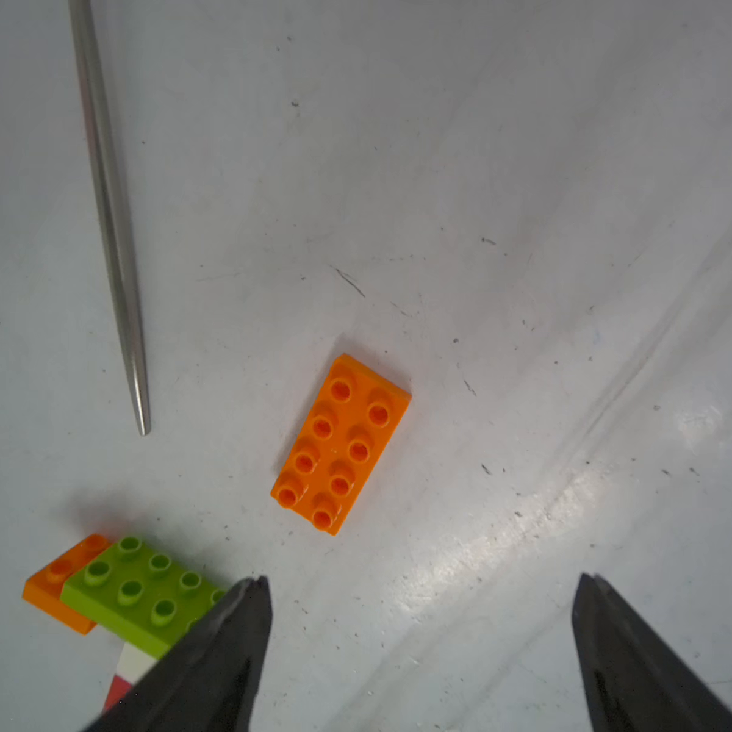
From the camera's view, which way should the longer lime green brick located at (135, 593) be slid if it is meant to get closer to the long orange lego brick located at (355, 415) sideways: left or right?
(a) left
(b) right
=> (b) right
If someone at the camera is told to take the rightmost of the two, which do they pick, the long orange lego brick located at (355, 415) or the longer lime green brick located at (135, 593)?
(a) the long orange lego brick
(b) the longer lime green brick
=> (a) the long orange lego brick
